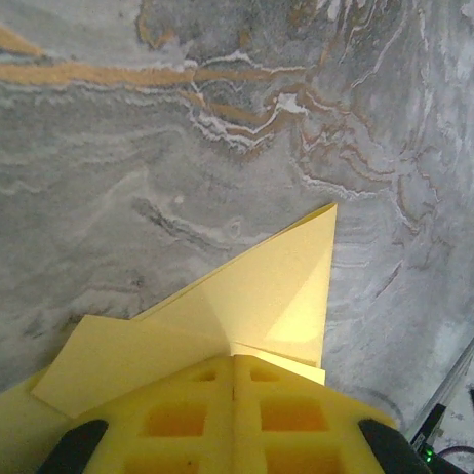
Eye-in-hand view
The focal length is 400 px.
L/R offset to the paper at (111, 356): Left 0.020 meters
